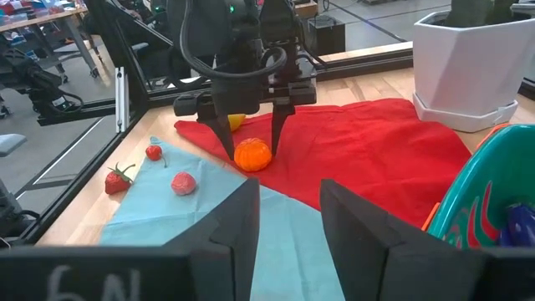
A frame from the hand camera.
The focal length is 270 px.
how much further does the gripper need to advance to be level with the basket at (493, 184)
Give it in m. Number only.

0.107

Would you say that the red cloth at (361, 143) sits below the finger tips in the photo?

no

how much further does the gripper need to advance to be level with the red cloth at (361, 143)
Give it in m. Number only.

0.269

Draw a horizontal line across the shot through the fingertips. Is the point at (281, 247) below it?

yes

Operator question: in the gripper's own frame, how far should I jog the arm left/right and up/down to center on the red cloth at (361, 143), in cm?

right by 12.4; down by 7.3

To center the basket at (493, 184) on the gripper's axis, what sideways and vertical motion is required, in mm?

right by 182; down by 53

